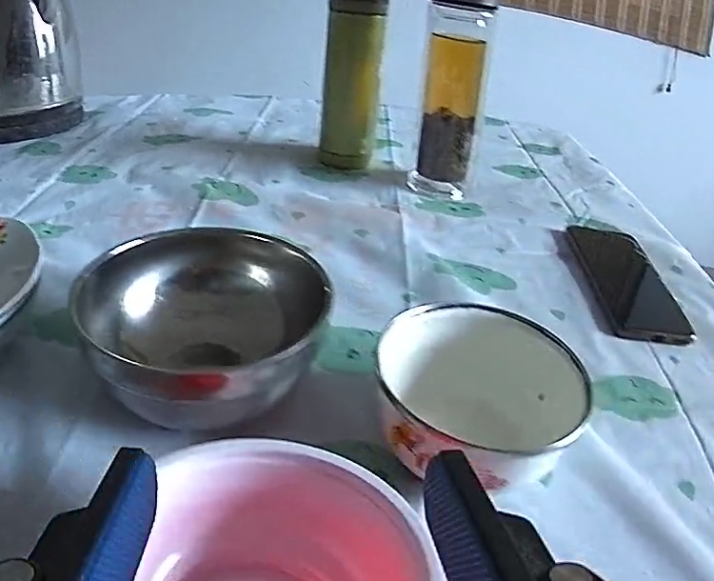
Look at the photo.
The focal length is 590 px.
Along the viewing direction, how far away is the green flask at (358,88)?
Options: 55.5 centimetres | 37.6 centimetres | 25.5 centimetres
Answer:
55.5 centimetres
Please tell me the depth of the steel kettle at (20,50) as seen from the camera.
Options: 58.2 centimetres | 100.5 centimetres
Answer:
58.2 centimetres
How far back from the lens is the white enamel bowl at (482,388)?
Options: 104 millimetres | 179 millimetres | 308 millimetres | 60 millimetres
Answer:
308 millimetres
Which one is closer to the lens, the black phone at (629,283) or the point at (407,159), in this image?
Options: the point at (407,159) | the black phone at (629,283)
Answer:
the black phone at (629,283)
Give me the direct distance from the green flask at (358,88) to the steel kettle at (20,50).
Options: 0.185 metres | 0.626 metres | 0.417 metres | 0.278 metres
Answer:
0.417 metres
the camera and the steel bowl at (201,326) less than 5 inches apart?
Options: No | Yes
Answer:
No
